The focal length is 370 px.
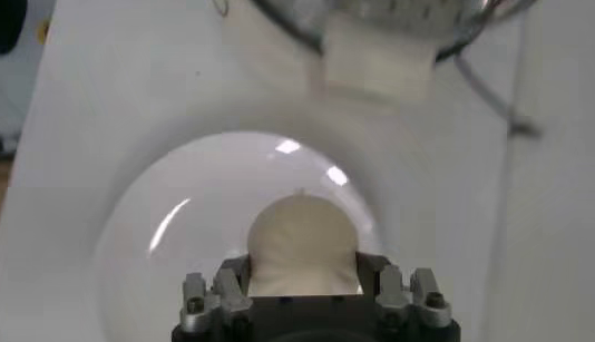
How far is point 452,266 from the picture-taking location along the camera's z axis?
48.2 cm

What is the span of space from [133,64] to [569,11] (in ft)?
2.067

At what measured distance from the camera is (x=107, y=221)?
1.278 ft

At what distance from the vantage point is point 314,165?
42.9cm

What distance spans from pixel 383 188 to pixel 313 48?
227 millimetres

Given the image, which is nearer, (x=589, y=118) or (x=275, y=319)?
(x=275, y=319)

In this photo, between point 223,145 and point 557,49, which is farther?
point 557,49

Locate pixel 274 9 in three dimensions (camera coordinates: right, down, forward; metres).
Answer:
(-0.018, -0.127, 0.292)

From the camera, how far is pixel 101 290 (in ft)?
1.181

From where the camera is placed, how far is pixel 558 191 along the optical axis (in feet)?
1.699

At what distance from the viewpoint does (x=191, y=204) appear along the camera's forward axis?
405mm

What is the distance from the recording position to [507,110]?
20.58 inches

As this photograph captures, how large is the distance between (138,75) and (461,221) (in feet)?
1.450

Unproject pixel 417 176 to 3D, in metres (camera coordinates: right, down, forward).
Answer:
(0.157, 0.007, 0.482)

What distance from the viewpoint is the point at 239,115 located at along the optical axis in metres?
0.434

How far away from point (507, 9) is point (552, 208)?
1.139ft

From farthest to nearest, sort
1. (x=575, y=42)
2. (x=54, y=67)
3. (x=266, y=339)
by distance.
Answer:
(x=575, y=42)
(x=54, y=67)
(x=266, y=339)

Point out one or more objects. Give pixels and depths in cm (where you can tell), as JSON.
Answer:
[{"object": "bun", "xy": [303, 242]}, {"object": "plate", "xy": [149, 252], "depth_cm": 38.8}]
